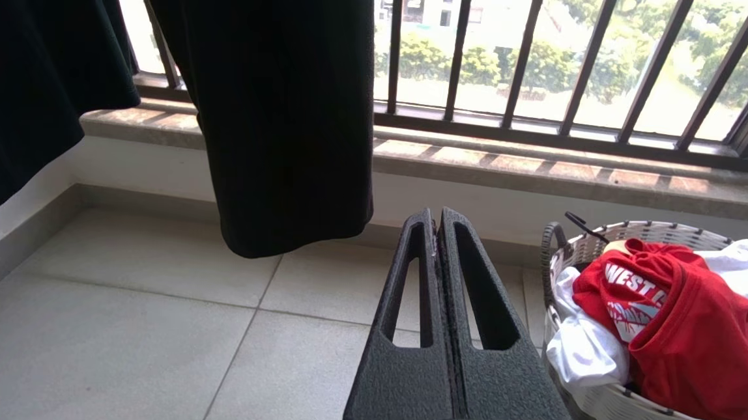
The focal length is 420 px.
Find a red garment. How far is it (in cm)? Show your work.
Pixel: (711, 368)
Edges: (632, 376), (742, 296)
Size in the image = sqrt((742 - 632)^2 + (376 - 296)^2) = 136 px
True size: about 15.4 cm
Depth = focal length * true size / size in the image = 420 * 15.4 / 136 = 47.6 cm
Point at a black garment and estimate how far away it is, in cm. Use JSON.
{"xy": [274, 57], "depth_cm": 28.1}
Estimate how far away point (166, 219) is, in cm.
109.1
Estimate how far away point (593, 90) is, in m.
0.881
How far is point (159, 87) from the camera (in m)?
0.956
